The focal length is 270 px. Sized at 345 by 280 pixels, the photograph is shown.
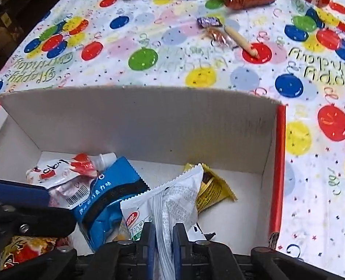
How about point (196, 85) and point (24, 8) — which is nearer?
point (196, 85)

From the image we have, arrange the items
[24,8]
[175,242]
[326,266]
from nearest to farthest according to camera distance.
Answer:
1. [175,242]
2. [326,266]
3. [24,8]

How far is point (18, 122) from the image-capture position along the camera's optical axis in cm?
27.6

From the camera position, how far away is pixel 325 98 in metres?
0.304

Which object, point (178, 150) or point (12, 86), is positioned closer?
point (178, 150)

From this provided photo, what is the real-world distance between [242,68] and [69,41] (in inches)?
12.57

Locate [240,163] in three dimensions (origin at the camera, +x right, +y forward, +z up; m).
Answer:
(0.066, 0.258, -0.022)

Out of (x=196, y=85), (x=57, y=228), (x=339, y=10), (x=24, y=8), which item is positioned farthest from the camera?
(x=24, y=8)

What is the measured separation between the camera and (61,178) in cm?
24.5

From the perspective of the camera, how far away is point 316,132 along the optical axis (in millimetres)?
281

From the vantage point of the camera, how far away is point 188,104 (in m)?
0.210

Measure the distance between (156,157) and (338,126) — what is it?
0.215 m

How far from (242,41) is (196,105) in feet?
0.719

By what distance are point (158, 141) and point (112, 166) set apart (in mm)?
53

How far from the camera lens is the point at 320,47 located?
1.172ft

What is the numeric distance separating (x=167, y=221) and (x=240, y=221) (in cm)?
13.3

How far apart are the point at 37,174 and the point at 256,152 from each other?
0.220 metres

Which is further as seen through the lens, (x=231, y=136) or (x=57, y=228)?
(x=231, y=136)

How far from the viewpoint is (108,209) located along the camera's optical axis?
23.4 centimetres

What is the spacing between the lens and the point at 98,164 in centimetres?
27.9

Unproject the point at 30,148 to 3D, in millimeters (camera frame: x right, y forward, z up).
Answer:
(-176, 308, -8)

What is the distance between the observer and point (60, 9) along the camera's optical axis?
0.567 metres

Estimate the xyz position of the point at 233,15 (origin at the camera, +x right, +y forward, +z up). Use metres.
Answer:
(0.105, 0.427, 0.214)
